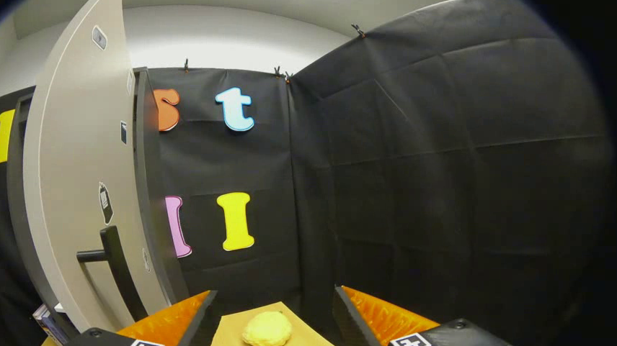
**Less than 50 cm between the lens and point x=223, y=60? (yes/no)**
No.

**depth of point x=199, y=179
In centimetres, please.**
79.4 cm.

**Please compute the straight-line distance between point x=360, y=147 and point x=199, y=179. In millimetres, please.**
594 mm.

